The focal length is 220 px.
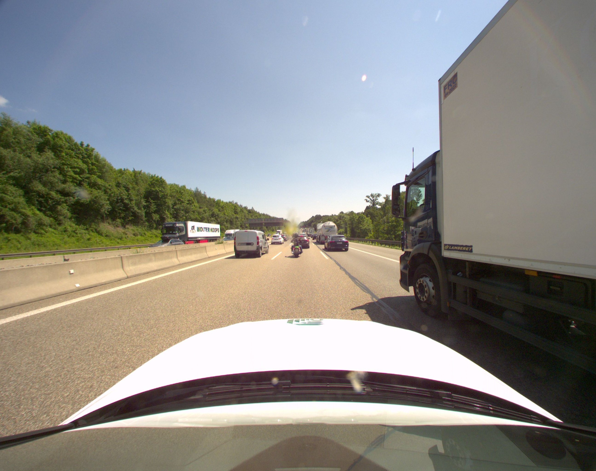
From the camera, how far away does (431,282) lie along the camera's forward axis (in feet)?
12.8

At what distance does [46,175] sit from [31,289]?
134 ft

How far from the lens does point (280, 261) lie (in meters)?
12.8

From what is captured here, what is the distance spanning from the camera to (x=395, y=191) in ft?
15.5

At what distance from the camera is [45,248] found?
26039 millimetres

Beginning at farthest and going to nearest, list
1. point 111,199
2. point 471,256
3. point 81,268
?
1. point 111,199
2. point 81,268
3. point 471,256

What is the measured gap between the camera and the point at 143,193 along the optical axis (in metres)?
53.6

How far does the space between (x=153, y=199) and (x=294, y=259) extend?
5577 centimetres

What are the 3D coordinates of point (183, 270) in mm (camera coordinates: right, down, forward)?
(-5388, 1601, 10108)

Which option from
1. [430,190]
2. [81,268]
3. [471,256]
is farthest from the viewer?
[81,268]

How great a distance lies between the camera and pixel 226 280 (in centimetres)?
753

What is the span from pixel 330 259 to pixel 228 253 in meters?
9.63

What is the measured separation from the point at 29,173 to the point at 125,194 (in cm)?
1347

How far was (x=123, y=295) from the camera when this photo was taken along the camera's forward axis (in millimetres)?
5763

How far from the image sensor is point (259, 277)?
7998 millimetres

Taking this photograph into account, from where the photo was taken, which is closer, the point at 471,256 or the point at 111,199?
the point at 471,256

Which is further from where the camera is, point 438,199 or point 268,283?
point 268,283

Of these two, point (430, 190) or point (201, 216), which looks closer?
point (430, 190)

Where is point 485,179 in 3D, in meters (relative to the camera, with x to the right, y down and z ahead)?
(2.18, -0.64, 2.64)

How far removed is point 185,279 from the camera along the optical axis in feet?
26.6

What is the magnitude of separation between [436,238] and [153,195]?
204ft

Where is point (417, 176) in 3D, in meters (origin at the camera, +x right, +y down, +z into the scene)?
(2.36, -1.16, 4.56)

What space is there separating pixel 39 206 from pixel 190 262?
113ft
